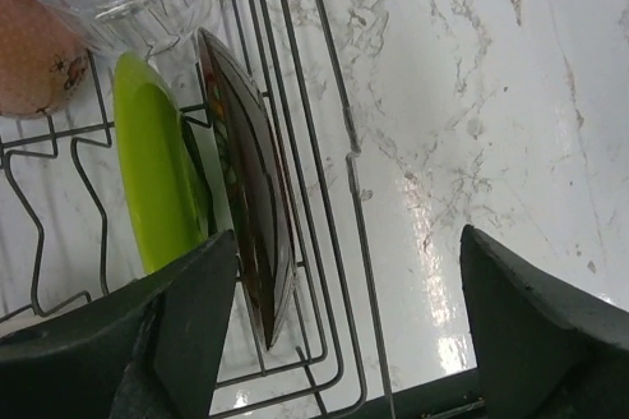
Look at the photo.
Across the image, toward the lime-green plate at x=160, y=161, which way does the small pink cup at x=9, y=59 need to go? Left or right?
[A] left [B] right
B
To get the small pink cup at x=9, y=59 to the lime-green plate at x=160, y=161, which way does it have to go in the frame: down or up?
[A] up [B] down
B
